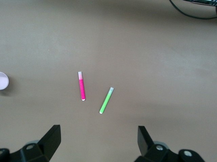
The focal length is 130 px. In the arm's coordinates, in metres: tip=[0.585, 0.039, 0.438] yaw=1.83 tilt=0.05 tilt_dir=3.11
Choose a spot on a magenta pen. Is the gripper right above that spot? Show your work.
Magenta pen: at (81, 86)
Where the gripper would land: (104, 88)
Offset right in the picture ~ -0.101 m
Offset up in the picture ~ 0.012 m
Picture right, in the arm's axes = (cos(yaw), sin(yaw)) = (cos(1.83), sin(1.83)) = (-0.256, 0.967)
Picture up, in the arm's axes = (-sin(yaw), cos(yaw)) = (-0.967, -0.256)
Move = offset right * picture right + offset up * picture up = -0.101 * (-0.256, 0.967) + 0.012 * (-0.967, -0.256) = (0.014, -0.101) m
Target = tip + move = (0.585, 0.039) + (0.014, -0.101) = (0.599, -0.062) m
Length of the move = sqrt(0.014**2 + (-0.101)**2) = 0.102 m
Lined up (within 0.02 m)? 0.102 >= 0.02, so no
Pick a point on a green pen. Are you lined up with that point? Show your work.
Green pen: at (106, 100)
Where the gripper would land: (104, 88)
Offset right in the picture ~ 0.008 m
Offset up in the picture ~ -0.054 m
Picture right, in the arm's axes = (cos(yaw), sin(yaw)) = (cos(1.83), sin(1.83)) = (-0.256, 0.967)
Picture up, in the arm's axes = (-sin(yaw), cos(yaw)) = (-0.967, -0.256)
Move = offset right * picture right + offset up * picture up = 0.008 * (-0.256, 0.967) + (-0.054) * (-0.967, -0.256) = (0.050, 0.022) m
Target = tip + move = (0.585, 0.039) + (0.050, 0.022) = (0.635, 0.061) m
Length of the move = sqrt(0.050**2 + 0.022**2) = 0.055 m
Lined up (within 0.02 m)? 0.055 >= 0.02, so no
